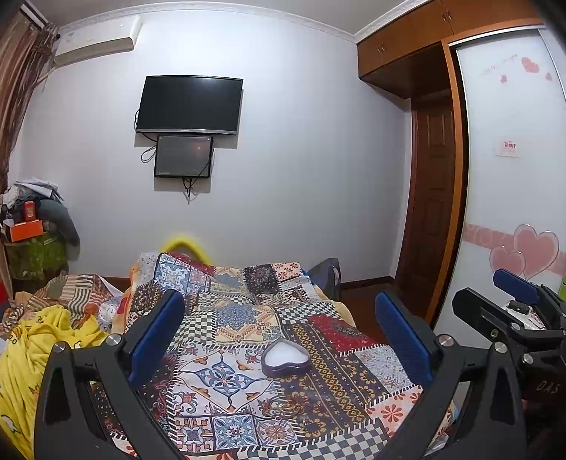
Looking at this photo, would you say the spot at (x=170, y=297) is nearer to the camera than the spot at (x=194, y=126)? Reply YES or NO.
YES

Quick one: depth of the spot at (x=288, y=174)? I need it in centimeters.
~171 cm

how far is the spot at (x=170, y=297) from the spot at (x=194, y=126) in real life
I need it in centimeters.
~154 cm

